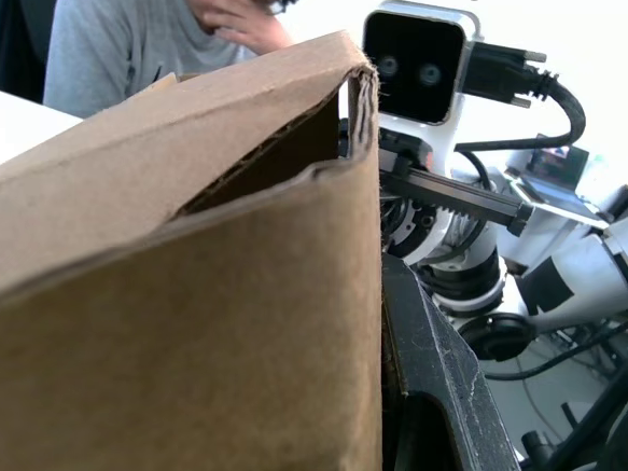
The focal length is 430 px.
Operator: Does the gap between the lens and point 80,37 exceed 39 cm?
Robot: yes
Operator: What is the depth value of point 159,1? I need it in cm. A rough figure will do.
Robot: 72 cm
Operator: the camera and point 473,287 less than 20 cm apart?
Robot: no
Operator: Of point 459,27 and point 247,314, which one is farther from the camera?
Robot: point 459,27
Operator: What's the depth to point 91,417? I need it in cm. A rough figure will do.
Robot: 5 cm
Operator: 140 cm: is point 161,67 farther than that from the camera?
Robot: no
